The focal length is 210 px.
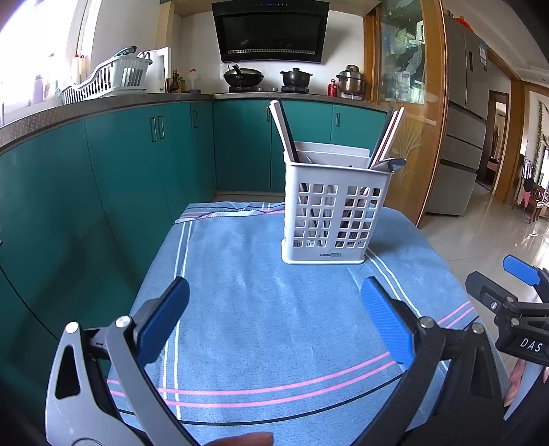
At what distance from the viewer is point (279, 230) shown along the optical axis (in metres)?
0.388

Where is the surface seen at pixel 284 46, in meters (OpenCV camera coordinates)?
(0.081, -1.451, 1.346)

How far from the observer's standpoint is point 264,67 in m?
1.534

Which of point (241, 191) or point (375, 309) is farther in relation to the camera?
point (241, 191)

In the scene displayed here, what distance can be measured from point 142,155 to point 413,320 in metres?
0.825

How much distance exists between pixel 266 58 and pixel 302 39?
0.364 m

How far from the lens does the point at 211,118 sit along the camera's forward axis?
130.0 centimetres

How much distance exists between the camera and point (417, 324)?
0.063 meters

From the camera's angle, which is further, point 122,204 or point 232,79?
point 232,79

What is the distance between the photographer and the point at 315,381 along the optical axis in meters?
0.162

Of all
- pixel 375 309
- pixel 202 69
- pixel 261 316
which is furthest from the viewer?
pixel 202 69

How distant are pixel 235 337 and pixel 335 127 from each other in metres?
1.449

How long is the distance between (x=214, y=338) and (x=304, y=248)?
17.3cm

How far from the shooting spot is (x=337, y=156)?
11.50 inches

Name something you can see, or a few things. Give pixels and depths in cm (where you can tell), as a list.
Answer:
- grey spoon bowl [391, 164]: 23.7 cm
- cloth run teal cabinets [137, 164]: 60.5 cm
- white utensil caddy [334, 213]: 26.6 cm
- stove [242, 89]
- white dish rack [109, 77]
- black hood [270, 31]

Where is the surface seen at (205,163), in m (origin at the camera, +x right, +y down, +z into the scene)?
(-0.456, -0.353, 1.299)

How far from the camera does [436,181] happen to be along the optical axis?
1300 millimetres

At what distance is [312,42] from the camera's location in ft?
4.231
